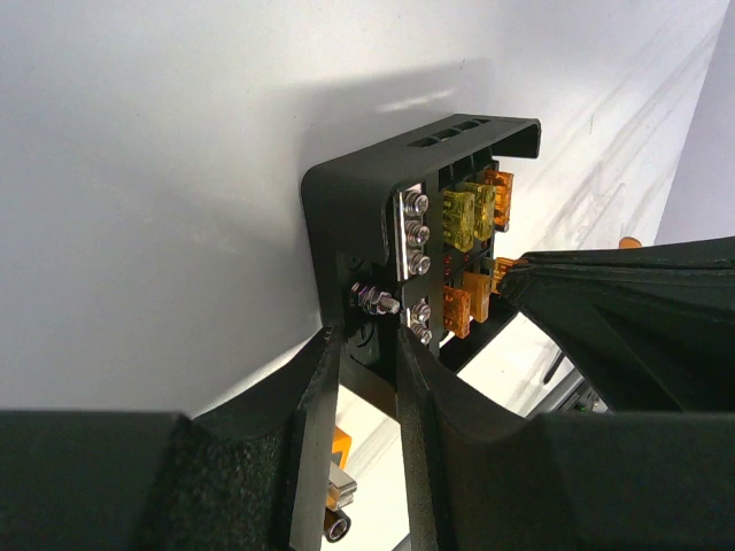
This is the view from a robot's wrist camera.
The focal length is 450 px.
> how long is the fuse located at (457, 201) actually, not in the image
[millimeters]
19 mm
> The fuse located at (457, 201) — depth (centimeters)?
13.6 cm
